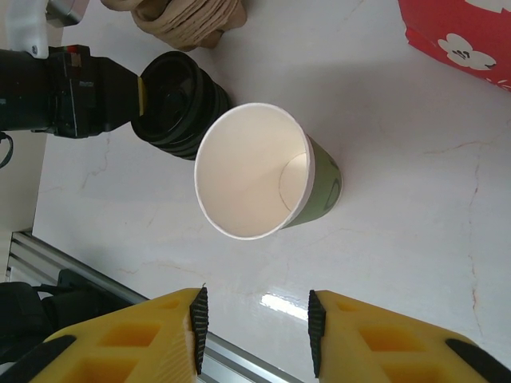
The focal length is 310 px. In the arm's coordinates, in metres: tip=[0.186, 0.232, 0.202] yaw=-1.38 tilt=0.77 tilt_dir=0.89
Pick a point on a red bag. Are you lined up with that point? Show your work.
Red bag: pixel (465, 33)
Where the gripper would land if lowered vertically: (381, 252)
Gap right in the image ≈ 0.061 m
Gap up in the image ≈ 0.125 m
Image right, in the arm's axes = (cos(yaw), sin(yaw)) = (cos(-1.38), sin(-1.38)) = (0.190, -0.982)
Image up, in the arm's axes = (-sin(yaw), cos(yaw)) = (0.982, 0.190)
Move = gap right * image right + gap up * image up = 0.061 * (0.190, -0.982) + 0.125 * (0.982, 0.190) = (0.134, -0.036) m
Target = tip + move = (0.186, 0.232) + (0.134, -0.036) = (0.320, 0.196) m
Length of the move = sqrt(0.134^2 + (-0.036)^2) = 0.139 m
Lined up (within 0.02 m)? 0.139 >= 0.02, so no
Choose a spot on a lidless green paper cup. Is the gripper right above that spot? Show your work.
Lidless green paper cup: pixel (267, 179)
Where the gripper would land if lowered vertically: (381, 252)
Gap right in the image ≈ -0.095 m
Gap up in the image ≈ 0.063 m
Image right, in the arm's axes = (cos(yaw), sin(yaw)) = (cos(-1.38), sin(-1.38)) = (0.190, -0.982)
Image up, in the arm's axes = (-sin(yaw), cos(yaw)) = (0.982, 0.190)
Move = gap right * image right + gap up * image up = -0.095 * (0.190, -0.982) + 0.063 * (0.982, 0.190) = (0.044, 0.105) m
Target = tip + move = (0.186, 0.232) + (0.044, 0.105) = (0.230, 0.337) m
Length of the move = sqrt(0.044^2 + 0.105^2) = 0.114 m
Lined up (within 0.02 m)? 0.114 >= 0.02, so no
